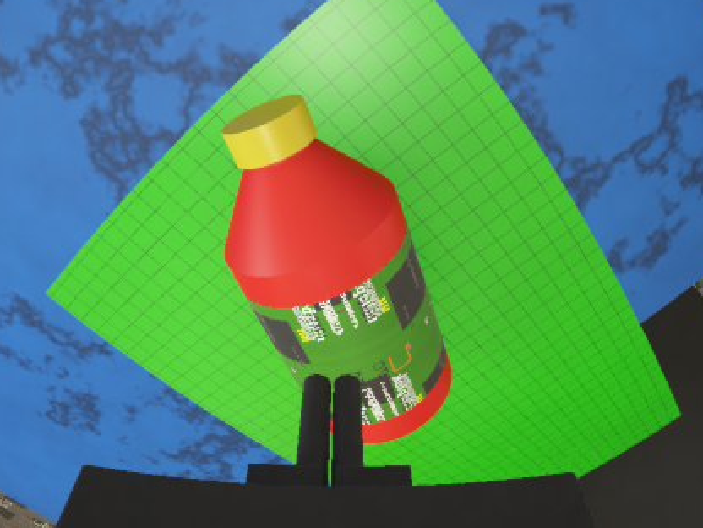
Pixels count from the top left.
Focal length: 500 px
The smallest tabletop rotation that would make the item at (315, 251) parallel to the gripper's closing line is 70°.
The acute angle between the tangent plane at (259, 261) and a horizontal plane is 46°.
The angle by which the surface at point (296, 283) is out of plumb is 82°.
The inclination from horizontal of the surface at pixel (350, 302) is 15°.
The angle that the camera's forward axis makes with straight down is 34°.
